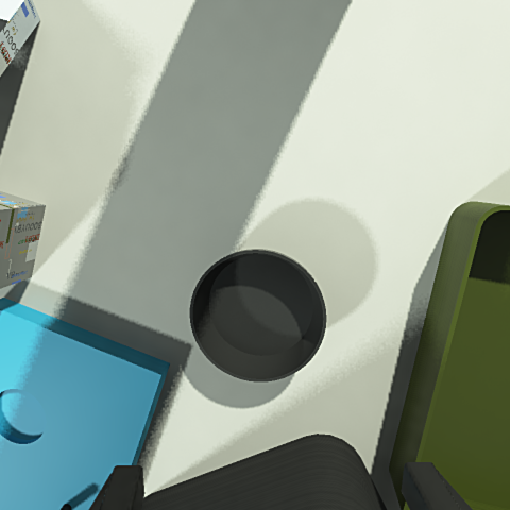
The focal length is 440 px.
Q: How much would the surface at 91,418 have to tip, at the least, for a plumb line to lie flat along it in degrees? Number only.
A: 90
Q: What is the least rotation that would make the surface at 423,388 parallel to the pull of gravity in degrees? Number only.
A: 0
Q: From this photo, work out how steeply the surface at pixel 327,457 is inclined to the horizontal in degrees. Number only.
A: 90
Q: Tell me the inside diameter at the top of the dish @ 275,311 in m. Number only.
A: 0.071
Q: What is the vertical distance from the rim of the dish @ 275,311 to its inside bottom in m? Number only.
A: 0.022
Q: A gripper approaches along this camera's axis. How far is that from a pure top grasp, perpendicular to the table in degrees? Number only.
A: 11
